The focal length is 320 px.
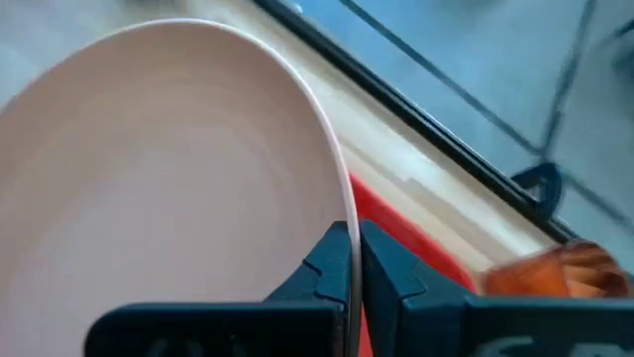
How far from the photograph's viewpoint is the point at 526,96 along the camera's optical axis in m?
2.14

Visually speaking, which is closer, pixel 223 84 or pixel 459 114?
pixel 223 84

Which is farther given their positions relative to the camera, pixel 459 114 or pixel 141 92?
pixel 459 114

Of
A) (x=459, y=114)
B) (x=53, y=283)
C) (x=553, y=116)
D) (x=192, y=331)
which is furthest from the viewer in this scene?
(x=553, y=116)

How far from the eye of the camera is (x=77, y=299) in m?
0.14

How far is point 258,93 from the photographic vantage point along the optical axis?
0.14 m

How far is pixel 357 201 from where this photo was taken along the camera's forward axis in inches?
14.64

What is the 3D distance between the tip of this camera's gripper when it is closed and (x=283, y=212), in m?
0.04

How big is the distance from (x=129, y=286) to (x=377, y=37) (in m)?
1.99

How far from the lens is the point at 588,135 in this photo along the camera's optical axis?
2.21m

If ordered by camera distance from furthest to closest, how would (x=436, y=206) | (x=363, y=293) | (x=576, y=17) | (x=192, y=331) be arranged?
(x=576, y=17)
(x=436, y=206)
(x=363, y=293)
(x=192, y=331)

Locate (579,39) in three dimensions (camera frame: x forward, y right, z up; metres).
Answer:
(2.659, 2.153, 1.169)

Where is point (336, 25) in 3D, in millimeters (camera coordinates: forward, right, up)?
(1800, 91, 863)

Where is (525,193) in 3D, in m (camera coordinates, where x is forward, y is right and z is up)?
(0.482, 0.309, -0.021)

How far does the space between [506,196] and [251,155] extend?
450 mm

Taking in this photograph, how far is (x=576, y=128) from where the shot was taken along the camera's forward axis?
219.1 cm

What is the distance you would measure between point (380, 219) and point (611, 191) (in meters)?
2.45

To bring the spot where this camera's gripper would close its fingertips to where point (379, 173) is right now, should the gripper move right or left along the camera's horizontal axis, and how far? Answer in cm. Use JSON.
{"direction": "right", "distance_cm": 6.7}

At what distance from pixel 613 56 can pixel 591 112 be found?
0.88 m

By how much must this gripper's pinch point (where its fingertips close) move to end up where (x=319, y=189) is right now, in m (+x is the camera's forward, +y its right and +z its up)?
(0.014, -0.011, 0.015)

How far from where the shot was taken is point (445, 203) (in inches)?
17.42

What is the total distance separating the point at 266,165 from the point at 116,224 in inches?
3.12

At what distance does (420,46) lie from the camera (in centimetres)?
196.6

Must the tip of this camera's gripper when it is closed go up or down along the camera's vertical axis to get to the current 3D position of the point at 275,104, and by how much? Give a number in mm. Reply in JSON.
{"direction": "up", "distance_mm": 49}

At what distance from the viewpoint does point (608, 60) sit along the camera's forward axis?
8.810 feet

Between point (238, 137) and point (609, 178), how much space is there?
2.75 m

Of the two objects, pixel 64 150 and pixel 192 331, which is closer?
pixel 192 331
